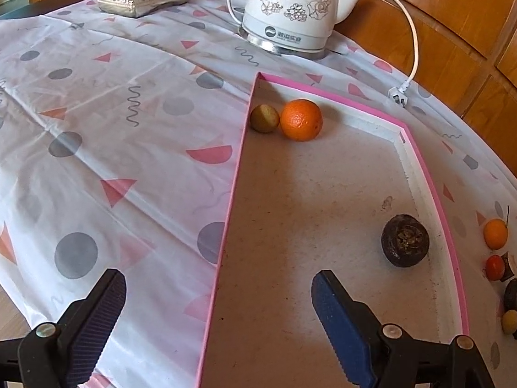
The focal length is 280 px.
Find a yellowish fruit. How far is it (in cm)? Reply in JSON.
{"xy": [264, 117], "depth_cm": 23.2}
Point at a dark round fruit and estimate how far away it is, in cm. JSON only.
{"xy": [404, 239], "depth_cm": 17.0}
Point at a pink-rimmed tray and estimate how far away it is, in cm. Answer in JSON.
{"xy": [312, 205], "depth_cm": 20.3}
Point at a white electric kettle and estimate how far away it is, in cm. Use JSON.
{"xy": [295, 3], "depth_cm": 31.7}
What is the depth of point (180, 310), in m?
0.147
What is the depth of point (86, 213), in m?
0.172
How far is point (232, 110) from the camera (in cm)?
26.6
